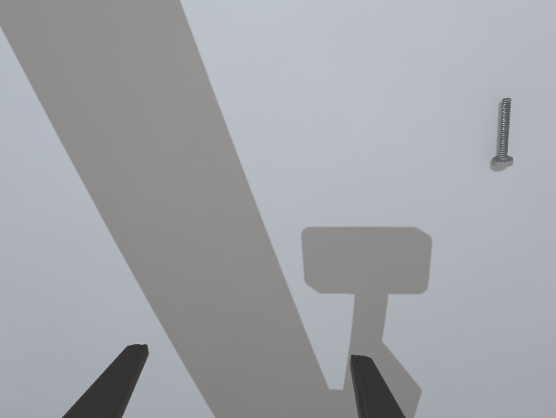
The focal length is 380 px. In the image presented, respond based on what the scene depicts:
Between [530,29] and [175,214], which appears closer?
[530,29]

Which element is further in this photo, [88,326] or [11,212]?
[88,326]

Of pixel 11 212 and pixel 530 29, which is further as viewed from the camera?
pixel 11 212

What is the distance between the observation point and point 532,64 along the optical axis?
0.139 m

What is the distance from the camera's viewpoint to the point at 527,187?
0.163 metres

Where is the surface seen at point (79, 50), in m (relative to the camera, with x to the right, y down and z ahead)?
(-0.074, -0.059, 0.142)

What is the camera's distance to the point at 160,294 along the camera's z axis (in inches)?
7.80

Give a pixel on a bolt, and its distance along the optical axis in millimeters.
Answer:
(504, 137), 148 millimeters

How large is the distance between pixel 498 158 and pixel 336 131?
66 millimetres

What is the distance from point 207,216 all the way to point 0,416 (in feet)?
0.710

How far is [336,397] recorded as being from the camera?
23.4 cm

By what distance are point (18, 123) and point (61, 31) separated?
0.144 feet

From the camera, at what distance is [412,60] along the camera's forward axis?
0.140 meters

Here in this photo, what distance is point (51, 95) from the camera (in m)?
0.150

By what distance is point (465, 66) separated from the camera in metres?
0.140

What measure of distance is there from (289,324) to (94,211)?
11.3 cm

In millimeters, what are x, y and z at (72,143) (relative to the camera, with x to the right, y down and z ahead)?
(-86, -27, 160)

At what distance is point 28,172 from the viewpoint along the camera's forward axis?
0.167 m
